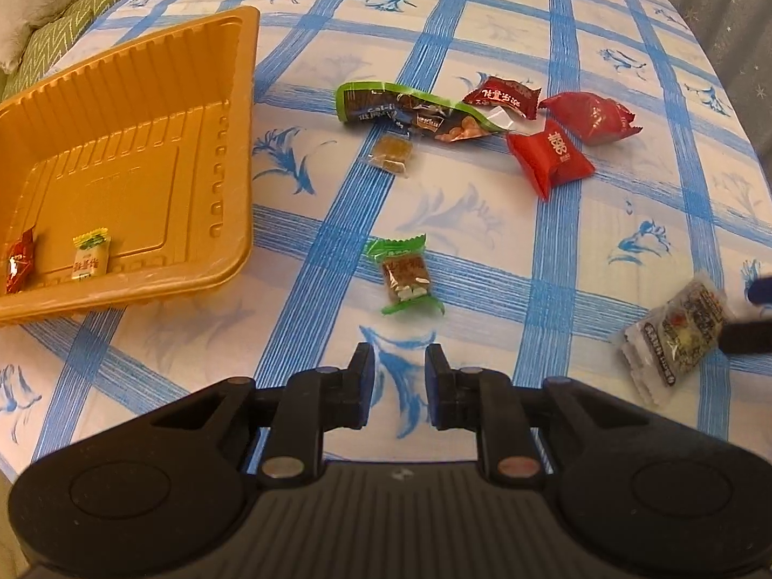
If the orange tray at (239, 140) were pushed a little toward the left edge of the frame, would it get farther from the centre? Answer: yes
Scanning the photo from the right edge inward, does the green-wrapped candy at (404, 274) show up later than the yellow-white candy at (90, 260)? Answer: no
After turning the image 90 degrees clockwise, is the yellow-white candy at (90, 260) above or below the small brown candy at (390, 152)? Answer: above
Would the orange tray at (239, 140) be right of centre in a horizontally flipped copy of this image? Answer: yes
